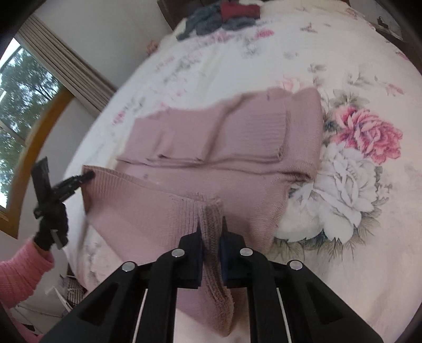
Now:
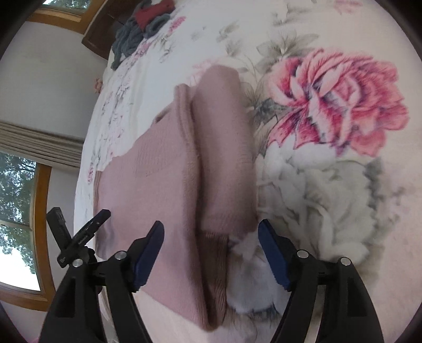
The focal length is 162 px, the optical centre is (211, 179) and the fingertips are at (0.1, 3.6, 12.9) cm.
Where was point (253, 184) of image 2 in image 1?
[318, 158]
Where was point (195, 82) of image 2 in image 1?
[285, 88]
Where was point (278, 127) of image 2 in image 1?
[337, 136]
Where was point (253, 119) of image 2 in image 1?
[323, 127]
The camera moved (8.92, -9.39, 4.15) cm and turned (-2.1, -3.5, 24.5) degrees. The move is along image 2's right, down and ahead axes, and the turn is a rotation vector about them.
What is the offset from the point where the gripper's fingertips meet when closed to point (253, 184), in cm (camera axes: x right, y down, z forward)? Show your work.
Same point in image 1: (318, 158)
Lens distortion: too large to triangulate
Depth by eye: about 11.9 cm
Right of the camera = (x - centre x) * depth / focal length = (253 - 211) * 11.9 / 162 = 3.1 cm
Down from the camera = (y - centre y) * depth / focal length = (184 - 179) * 11.9 / 162 = 0.4 cm
Offset = (right, down, depth) - fingertips = (3.1, 0.4, 11.9) - (0.1, 3.6, 12.9) = (3.0, -3.2, -1.0) cm
Between the fingers? no
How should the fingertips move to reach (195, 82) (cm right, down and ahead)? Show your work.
Same point in image 1: (285, 88)
Lens distortion: too large to triangulate
Depth by eye: about 19.9 cm
Right of the camera: about -2.2 cm
Down from the camera: about -13.8 cm
Offset = (right, down, depth) - fingertips = (-2.2, -13.8, 19.9) - (0.1, 3.6, 12.9) = (-2.3, -17.4, 7.0) cm
Between the fingers? no
